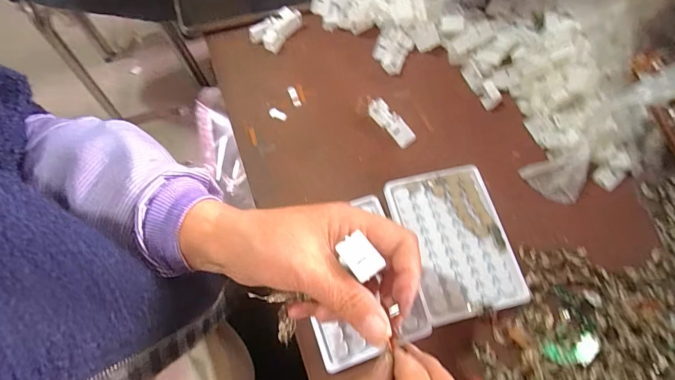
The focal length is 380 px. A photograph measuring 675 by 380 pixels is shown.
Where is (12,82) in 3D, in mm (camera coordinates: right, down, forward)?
(-250, -83, 293)

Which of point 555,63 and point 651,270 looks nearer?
point 651,270

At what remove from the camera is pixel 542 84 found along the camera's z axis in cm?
40.6

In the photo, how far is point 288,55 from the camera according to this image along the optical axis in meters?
0.439

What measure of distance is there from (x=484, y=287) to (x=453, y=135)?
0.166m

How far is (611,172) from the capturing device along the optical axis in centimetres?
38.8

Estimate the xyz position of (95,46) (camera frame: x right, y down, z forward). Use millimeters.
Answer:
(-821, -487, 1290)

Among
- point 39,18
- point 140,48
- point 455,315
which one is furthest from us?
point 140,48

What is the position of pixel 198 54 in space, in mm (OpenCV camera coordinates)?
(-484, -471, 1326)

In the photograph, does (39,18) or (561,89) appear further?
(39,18)

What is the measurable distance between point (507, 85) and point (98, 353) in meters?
0.439

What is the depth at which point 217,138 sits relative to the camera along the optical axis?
87.4 centimetres

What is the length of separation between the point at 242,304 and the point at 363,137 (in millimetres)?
311

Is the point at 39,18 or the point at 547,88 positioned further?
the point at 39,18

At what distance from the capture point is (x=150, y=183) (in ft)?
0.874

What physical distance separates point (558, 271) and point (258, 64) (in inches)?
14.55

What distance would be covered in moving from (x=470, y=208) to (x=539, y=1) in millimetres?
275

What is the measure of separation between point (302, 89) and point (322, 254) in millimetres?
237

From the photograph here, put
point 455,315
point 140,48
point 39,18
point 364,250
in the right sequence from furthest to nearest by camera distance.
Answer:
1. point 140,48
2. point 39,18
3. point 455,315
4. point 364,250

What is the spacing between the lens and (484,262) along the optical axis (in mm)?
342

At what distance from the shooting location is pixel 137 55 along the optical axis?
134.2 centimetres

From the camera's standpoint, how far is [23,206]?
197 mm

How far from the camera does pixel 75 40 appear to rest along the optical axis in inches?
49.50
